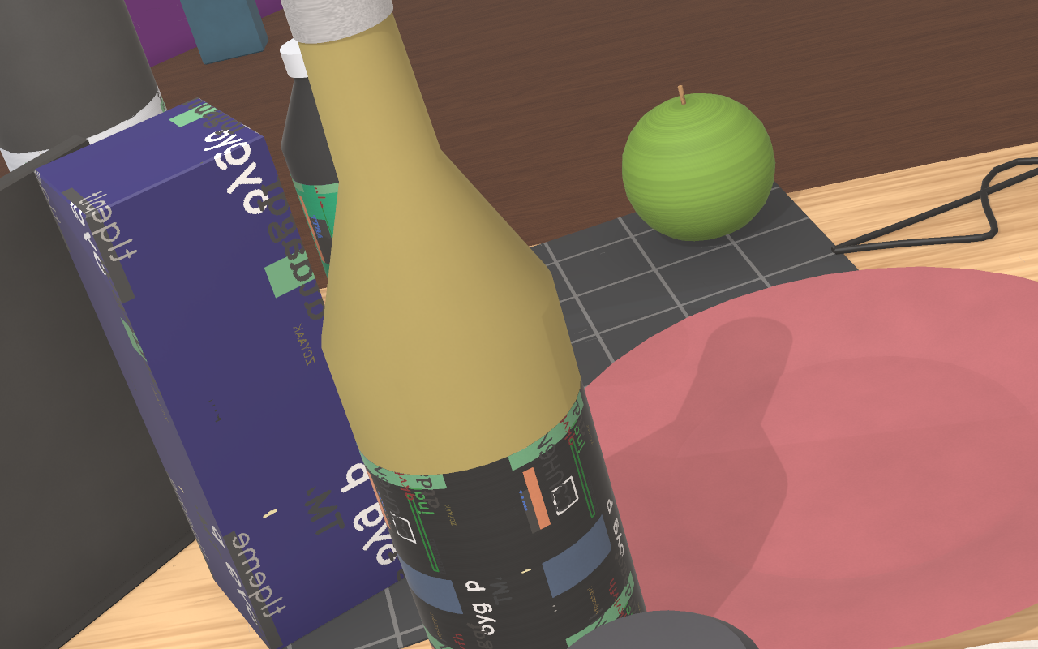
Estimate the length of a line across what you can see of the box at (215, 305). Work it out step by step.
Physical size ~ 22.1 cm
Opposite edges: (135, 124), (349, 609)
Apparent size = sqrt((349 - 135)**2 + (609 - 124)**2) = 530 px
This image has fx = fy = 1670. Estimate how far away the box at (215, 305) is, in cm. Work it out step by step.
Distance from the camera = focal length * physical size / apparent size = 1670 * 22.1 / 530 = 69.6 cm
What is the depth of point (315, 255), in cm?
296.0
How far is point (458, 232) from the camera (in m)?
0.492
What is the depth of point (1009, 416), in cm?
70.3
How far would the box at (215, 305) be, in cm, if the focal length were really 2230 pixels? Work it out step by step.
Distance from the camera = focal length * physical size / apparent size = 2230 * 22.1 / 530 = 93.0 cm
